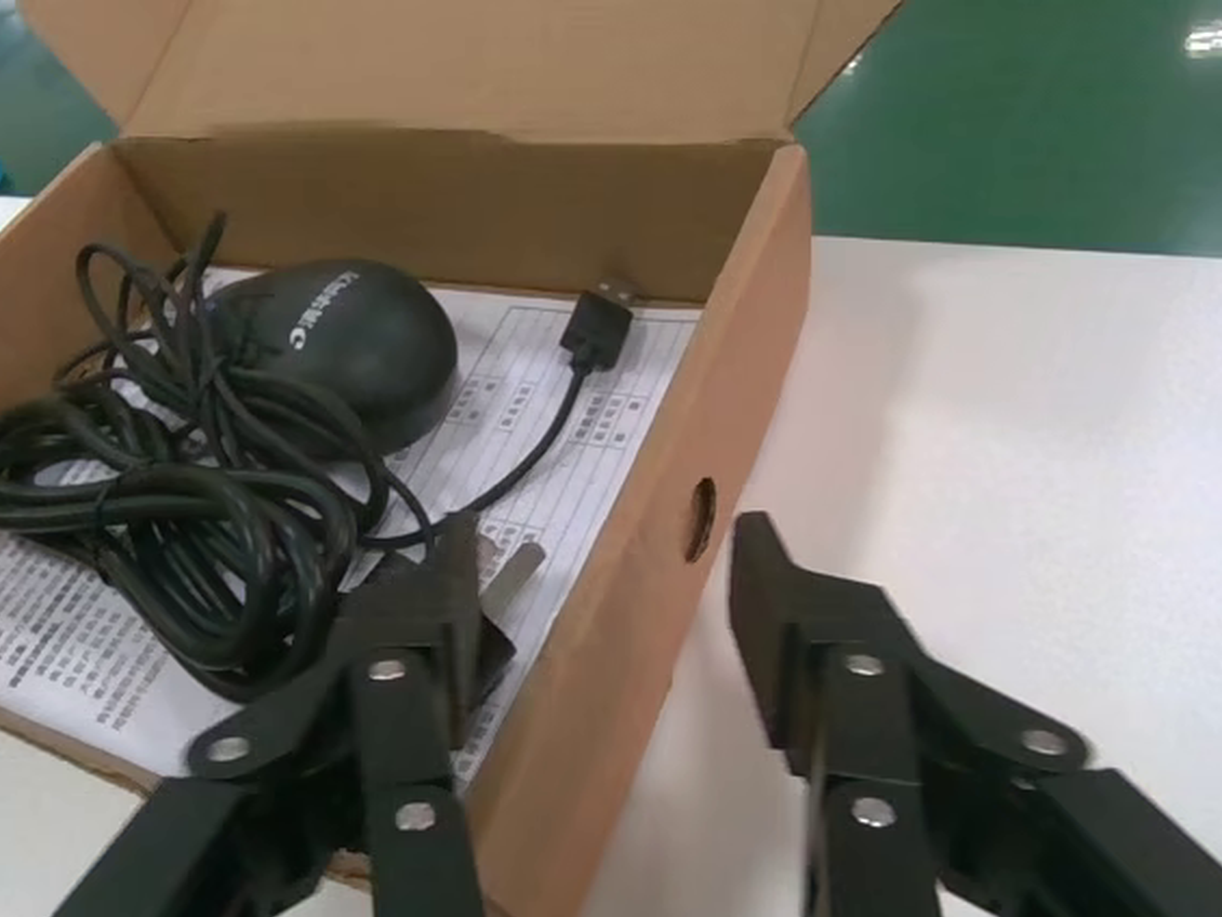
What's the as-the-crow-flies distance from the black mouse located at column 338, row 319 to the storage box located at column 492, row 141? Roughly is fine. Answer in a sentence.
A string stretched from the black mouse located at column 338, row 319 to the storage box located at column 492, row 141 would measure 6 cm.

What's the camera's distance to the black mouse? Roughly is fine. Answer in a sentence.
The estimated depth of the black mouse from the camera is 23 cm.

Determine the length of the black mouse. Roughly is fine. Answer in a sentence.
The object referred to as the black mouse is roughly 6 cm long.

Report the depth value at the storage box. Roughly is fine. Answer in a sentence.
The distance between the lens and the storage box is 24 cm.

